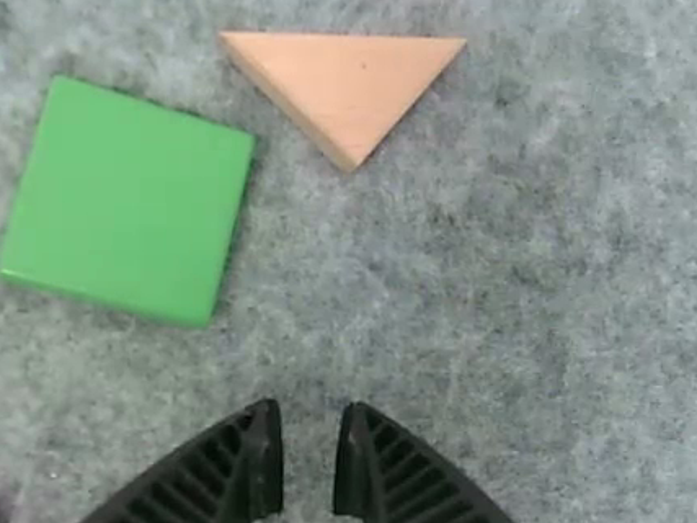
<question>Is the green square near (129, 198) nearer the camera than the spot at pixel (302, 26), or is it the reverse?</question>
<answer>the green square near (129, 198)</answer>
